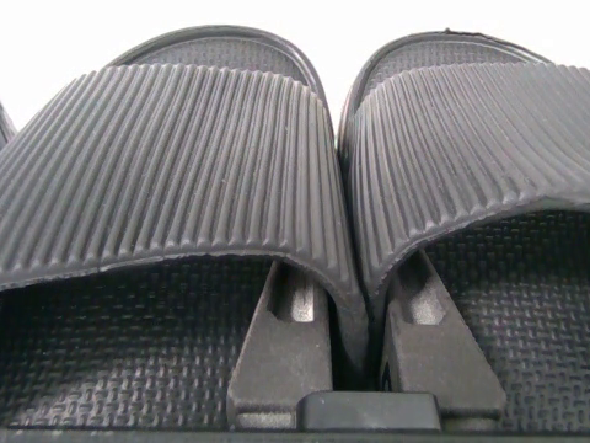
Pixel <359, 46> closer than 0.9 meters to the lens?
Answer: yes
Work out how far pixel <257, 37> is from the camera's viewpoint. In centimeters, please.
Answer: approximately 15.1 centimeters
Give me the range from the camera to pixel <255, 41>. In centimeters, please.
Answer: approximately 15.2 centimeters
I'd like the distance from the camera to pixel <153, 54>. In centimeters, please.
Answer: approximately 14.4 centimeters
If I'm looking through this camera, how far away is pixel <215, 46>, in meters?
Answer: approximately 0.149 meters
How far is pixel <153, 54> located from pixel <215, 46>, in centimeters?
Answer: approximately 2.2 centimeters
